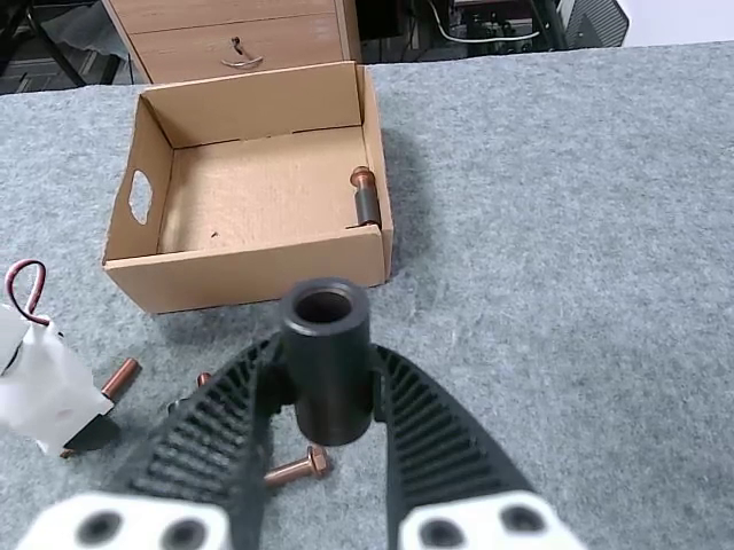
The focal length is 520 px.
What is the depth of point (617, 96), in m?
0.466
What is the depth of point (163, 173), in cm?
46.2
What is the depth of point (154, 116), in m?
0.453
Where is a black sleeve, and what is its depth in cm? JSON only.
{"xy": [328, 358], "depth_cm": 11.5}
